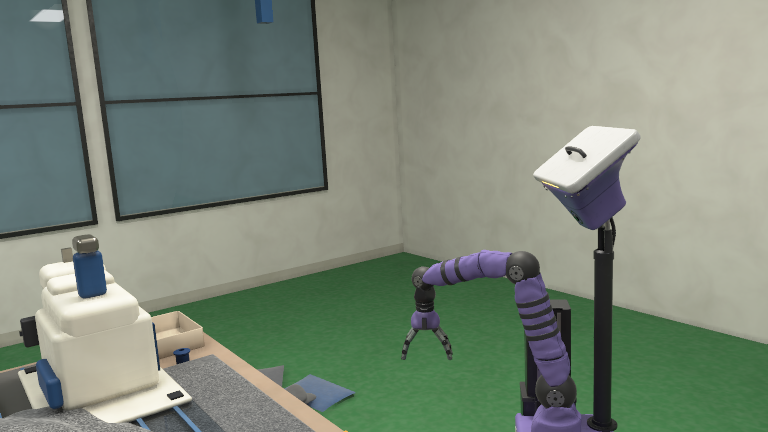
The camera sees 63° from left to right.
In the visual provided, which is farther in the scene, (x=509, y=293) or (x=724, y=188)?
(x=509, y=293)

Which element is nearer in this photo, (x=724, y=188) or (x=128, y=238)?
(x=724, y=188)

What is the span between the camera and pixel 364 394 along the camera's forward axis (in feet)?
13.735

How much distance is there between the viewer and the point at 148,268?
6.112m

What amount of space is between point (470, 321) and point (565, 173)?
3.858m

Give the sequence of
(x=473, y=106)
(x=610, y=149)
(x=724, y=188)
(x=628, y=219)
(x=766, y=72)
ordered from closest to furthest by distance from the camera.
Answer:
(x=610, y=149) → (x=766, y=72) → (x=724, y=188) → (x=628, y=219) → (x=473, y=106)

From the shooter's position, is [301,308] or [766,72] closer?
[766,72]

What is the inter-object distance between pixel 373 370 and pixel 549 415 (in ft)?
9.490

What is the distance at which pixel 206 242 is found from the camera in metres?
6.437

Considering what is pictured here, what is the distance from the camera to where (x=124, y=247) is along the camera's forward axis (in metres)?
5.954

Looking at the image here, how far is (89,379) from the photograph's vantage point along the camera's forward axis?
7.683ft

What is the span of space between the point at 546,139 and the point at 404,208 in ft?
7.923

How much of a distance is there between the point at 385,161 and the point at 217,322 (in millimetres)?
2986

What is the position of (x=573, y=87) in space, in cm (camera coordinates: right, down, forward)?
(170.9, -115.9, 562.4)

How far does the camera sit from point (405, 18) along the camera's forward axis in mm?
7320

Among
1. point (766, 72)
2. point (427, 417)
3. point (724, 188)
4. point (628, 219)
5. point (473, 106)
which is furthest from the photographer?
point (473, 106)

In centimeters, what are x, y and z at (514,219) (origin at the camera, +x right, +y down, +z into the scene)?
(134.6, 3.6, 643.5)

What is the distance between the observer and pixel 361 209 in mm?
7565

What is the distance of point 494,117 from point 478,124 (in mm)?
243

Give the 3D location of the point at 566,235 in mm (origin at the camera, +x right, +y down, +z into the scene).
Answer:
(1737, 186, 5937)

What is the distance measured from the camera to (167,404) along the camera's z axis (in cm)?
235.4

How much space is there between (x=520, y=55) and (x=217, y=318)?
3840mm

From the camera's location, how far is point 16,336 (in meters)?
5.490
